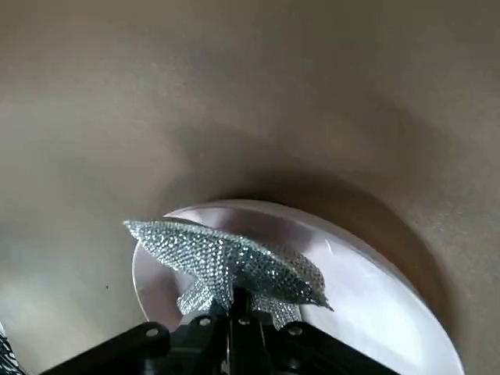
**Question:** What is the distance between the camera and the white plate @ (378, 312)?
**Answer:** 145 mm

